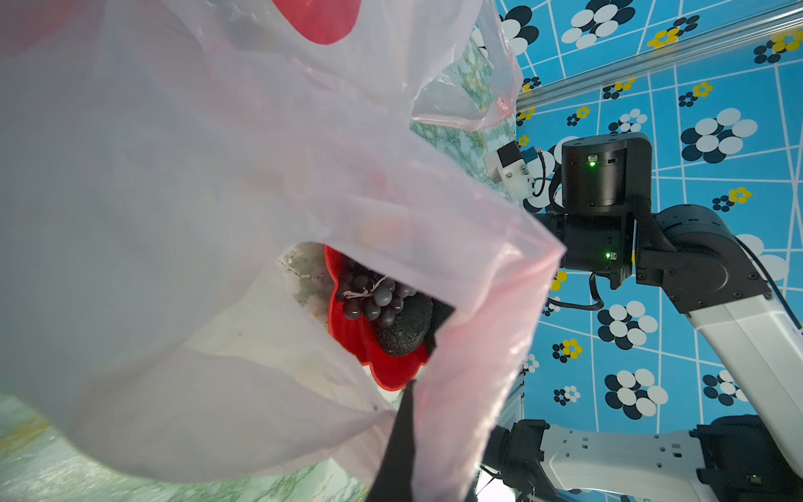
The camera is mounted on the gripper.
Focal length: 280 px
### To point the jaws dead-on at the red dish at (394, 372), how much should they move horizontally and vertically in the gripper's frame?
Left 22 millimeters, down 184 millimeters.

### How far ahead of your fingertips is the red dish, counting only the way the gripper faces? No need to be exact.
157 millimeters.

